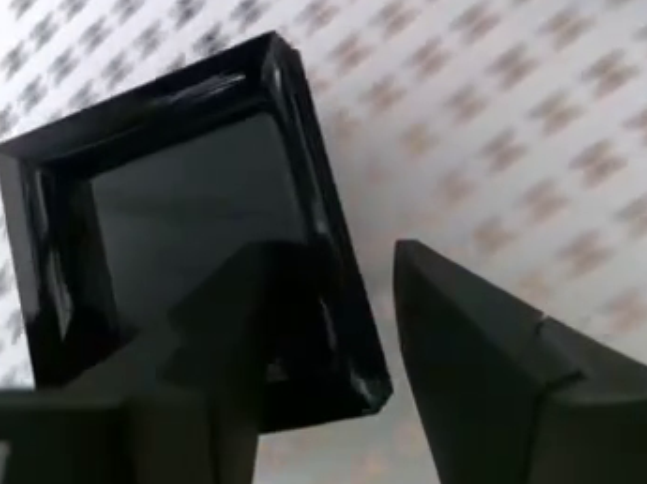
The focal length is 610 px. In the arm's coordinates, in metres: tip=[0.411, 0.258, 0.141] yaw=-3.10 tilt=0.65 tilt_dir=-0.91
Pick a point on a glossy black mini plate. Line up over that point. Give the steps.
Glossy black mini plate: pixel (220, 121)
Where the gripper would land: (347, 272)
Gap right in the picture ≈ -0.020 m
Gap up in the picture ≈ 0.028 m
Picture right, in the arm's axes = (cos(yaw), sin(yaw)) = (cos(-3.10), sin(-3.10)) = (-0.999, -0.042)
Picture up, in the arm's axes = (-sin(yaw), cos(yaw)) = (0.042, -0.999)
Move = gap right × picture right + gap up × picture up = -0.020 × (-0.999, -0.042) + 0.028 × (0.042, -0.999) = (0.021, -0.027) m
Goal = tip + move = (0.411, 0.258) + (0.021, -0.027) = (0.432, 0.231) m
Distance to move = √(0.021² + (-0.027)²) = 0.034 m
Lined up before the move (within 0.02 m)? 0.034 ≥ 0.02, so no
